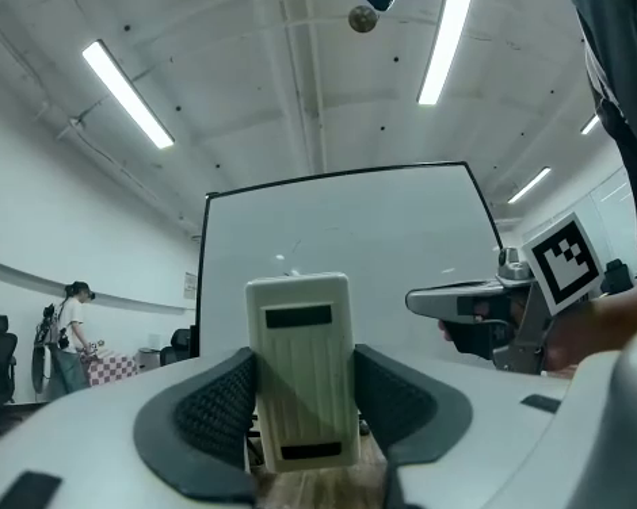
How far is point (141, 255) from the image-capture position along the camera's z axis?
263.4 cm

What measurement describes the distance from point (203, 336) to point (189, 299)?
3894 mm

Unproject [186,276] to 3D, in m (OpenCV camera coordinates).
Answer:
(-2.776, 0.488, 3.786)

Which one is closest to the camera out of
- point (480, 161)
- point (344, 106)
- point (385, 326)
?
point (385, 326)

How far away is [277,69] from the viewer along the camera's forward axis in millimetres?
1662

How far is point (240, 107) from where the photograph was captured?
208.2cm

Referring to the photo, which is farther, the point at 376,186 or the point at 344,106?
the point at 344,106

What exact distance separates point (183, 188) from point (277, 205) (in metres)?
3.277

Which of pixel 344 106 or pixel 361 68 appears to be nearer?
pixel 361 68

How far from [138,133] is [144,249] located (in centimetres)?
185.4

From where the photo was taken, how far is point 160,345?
2.778 meters

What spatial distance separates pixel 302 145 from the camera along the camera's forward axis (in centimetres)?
272.8

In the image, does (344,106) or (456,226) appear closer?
(456,226)

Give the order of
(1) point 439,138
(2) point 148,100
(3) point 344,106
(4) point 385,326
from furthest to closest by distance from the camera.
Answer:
(1) point 439,138 > (3) point 344,106 > (2) point 148,100 > (4) point 385,326

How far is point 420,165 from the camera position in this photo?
85.0 centimetres

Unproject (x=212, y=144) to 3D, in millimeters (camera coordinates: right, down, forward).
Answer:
(-1493, -1589, 2460)

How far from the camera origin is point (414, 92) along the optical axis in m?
2.242

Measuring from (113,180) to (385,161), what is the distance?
4542 mm

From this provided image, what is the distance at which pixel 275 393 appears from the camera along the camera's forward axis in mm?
90

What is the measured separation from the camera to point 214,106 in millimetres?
1950

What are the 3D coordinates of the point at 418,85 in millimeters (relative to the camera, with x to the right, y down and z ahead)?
(1384, -2232, 2143)

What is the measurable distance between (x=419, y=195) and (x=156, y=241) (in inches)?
156.26

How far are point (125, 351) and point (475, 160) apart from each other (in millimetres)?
7128
